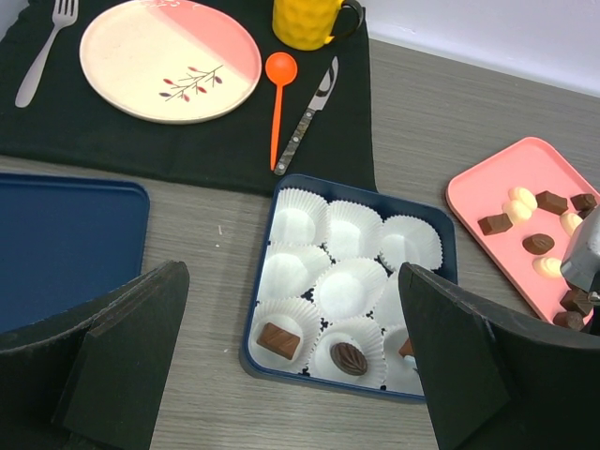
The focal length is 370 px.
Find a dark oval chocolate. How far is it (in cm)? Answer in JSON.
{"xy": [351, 361], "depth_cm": 32.6}
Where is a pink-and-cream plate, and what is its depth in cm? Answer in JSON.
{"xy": [170, 61], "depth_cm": 44.2}
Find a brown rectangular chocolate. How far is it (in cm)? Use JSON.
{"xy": [276, 339], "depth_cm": 32.3}
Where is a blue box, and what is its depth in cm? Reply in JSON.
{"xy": [388, 206], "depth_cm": 38.4}
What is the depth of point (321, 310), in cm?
33.0
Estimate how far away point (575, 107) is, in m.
0.59
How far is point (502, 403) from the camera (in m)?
0.08
